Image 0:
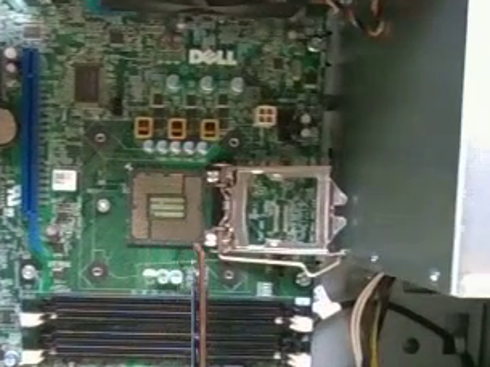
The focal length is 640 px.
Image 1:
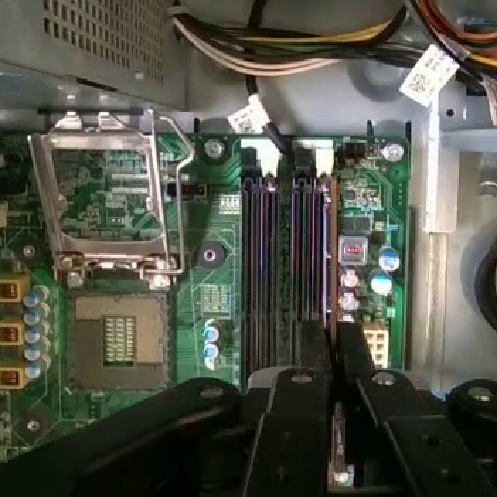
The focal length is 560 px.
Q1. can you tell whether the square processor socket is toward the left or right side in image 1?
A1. left

